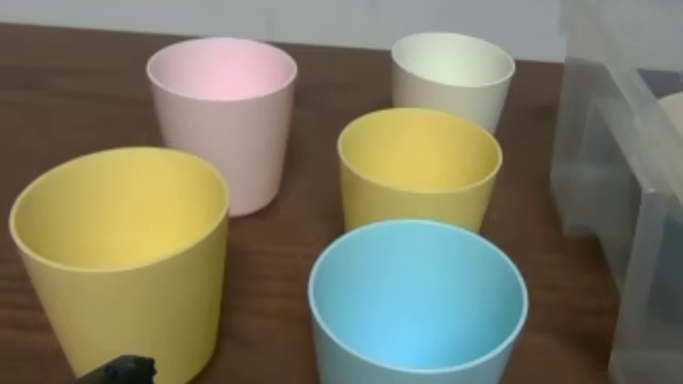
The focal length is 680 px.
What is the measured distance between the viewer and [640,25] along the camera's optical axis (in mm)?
386

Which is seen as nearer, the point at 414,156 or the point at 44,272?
the point at 44,272

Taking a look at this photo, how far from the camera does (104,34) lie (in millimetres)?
600

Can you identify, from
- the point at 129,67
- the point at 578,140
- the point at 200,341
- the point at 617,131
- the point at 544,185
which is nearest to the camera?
the point at 617,131

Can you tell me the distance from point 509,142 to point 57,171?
30.6cm

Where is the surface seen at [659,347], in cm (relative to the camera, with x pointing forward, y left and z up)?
(25.2, -12.5, -6.2)

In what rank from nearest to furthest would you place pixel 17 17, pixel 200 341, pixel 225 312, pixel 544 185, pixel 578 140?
pixel 200 341, pixel 225 312, pixel 578 140, pixel 544 185, pixel 17 17

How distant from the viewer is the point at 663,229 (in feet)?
0.77

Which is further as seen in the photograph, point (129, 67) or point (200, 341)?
point (129, 67)

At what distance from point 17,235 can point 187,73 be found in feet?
0.53

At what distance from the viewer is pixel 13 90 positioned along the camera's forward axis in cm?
51.5

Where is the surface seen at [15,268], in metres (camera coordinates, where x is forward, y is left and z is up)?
(0.366, 0.156, -0.036)

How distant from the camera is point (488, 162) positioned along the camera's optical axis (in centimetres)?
31.7

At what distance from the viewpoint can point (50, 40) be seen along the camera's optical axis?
586 mm

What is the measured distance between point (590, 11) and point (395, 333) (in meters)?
0.19

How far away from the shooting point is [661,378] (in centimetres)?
25.2

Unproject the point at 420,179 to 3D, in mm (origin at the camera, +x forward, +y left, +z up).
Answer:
(351, -42, 7)

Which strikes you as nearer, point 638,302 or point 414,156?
point 638,302

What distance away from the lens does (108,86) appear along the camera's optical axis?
0.53 m

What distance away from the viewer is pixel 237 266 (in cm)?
36.9

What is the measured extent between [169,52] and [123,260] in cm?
12.3

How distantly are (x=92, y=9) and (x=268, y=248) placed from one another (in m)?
0.33

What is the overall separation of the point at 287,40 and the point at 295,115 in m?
0.13
